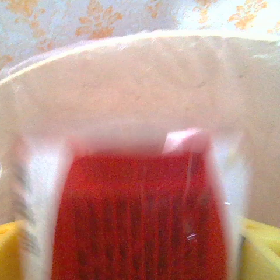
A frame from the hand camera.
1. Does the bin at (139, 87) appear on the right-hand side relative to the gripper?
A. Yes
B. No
A
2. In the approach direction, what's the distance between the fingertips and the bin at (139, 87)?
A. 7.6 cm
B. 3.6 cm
A
